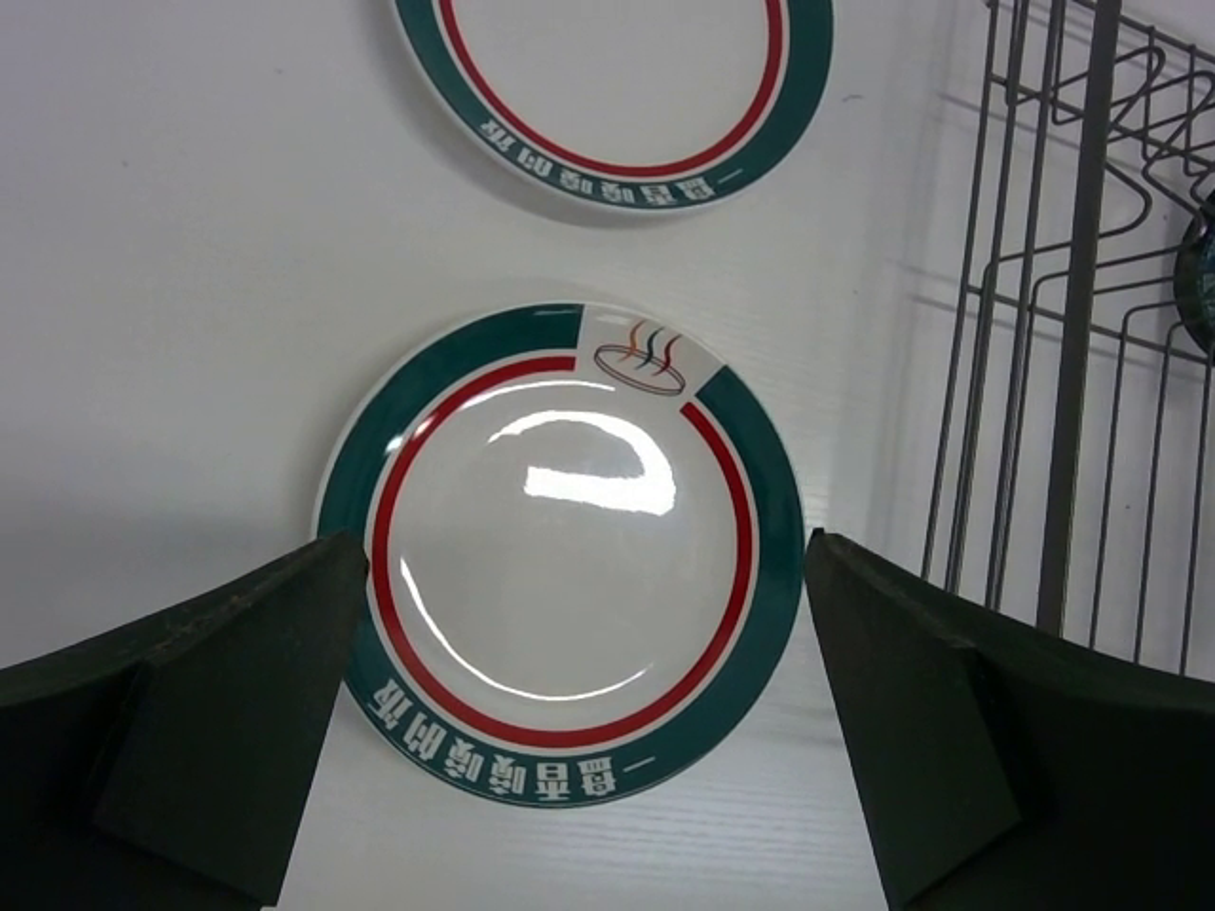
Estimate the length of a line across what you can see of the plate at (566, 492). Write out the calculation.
True size: about 19.8 cm
Edges: (515, 310), (615, 797)
Size in pixels = sqrt((615 - 515)^2 + (797 - 310)^2) = 497 px
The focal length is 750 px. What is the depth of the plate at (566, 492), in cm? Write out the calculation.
Distance = focal length * true size / size in pixels = 750 * 19.8 / 497 = 29.9 cm
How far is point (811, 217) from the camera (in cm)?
35.4
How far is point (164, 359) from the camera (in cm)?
27.4
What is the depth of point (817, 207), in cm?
35.5
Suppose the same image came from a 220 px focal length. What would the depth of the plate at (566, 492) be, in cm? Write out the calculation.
Distance = focal length * true size / size in pixels = 220 * 19.8 / 497 = 8.8 cm
